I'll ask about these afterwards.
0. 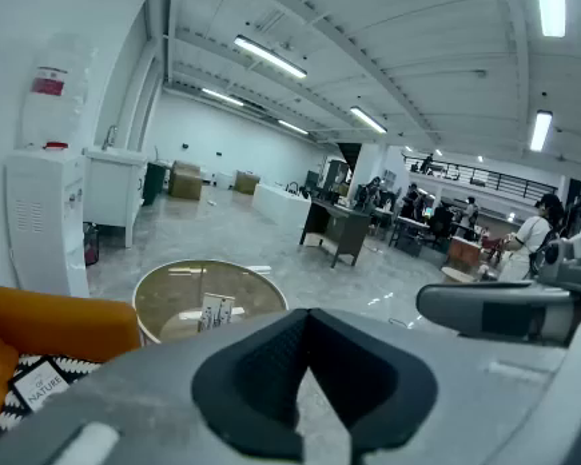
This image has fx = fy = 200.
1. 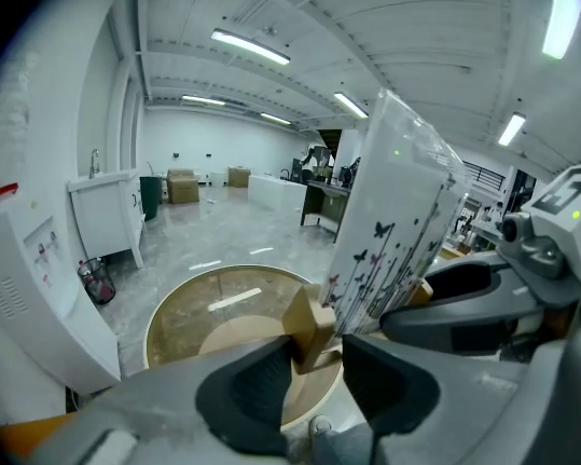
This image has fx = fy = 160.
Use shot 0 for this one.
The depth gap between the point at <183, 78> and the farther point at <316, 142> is 2.1 m.
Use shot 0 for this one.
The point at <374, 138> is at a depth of 4.4 m.
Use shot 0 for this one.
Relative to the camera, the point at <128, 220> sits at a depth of 1.4 m.
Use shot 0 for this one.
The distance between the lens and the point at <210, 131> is 4.5 m.
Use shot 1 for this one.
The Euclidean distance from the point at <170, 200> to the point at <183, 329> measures 3.1 m.
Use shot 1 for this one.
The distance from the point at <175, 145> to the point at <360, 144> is 5.0 m.
